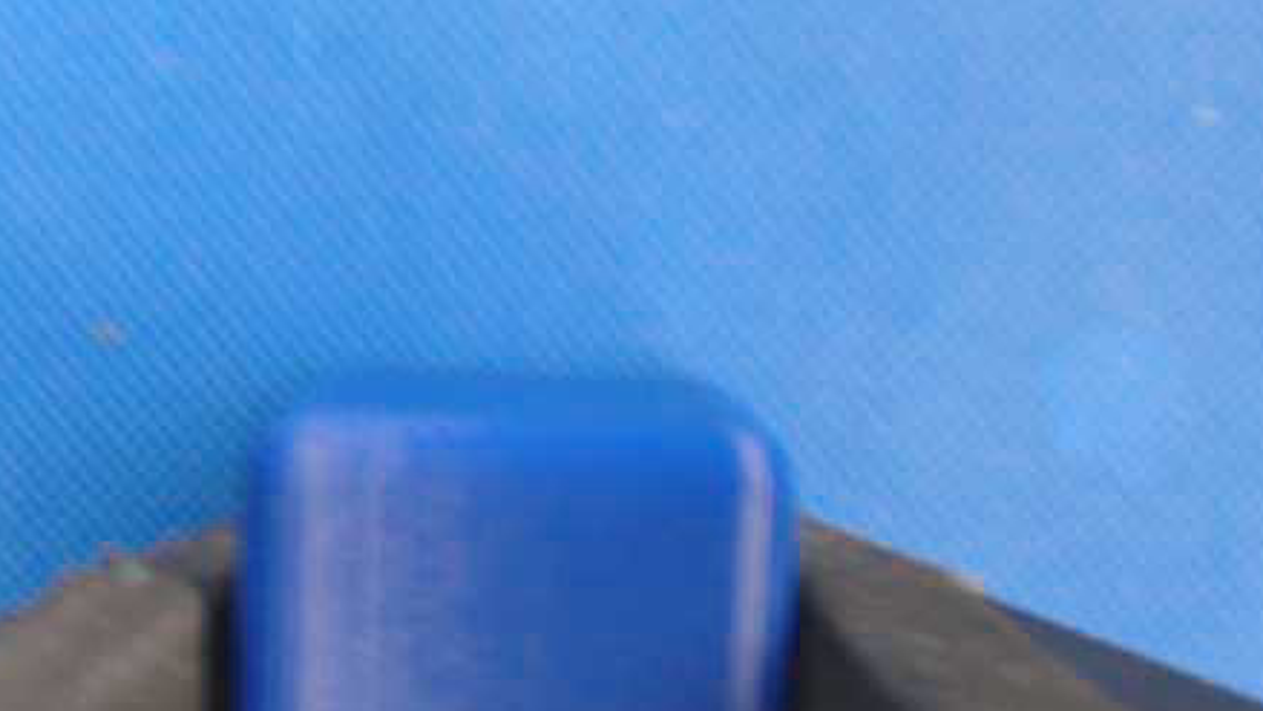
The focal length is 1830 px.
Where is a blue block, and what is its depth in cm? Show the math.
Location: (510, 672)
Opposite edges: (238, 668), (784, 683)
Span in pixels = sqrt((784 - 238)**2 + (683 - 668)**2) = 546 px
Physical span ~ 3.8 cm
Depth = focal length * physical span / span in pixels = 1830 * 3.8 / 546 = 12.7 cm
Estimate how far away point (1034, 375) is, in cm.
16.1
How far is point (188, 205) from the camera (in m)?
0.157
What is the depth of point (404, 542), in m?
0.126
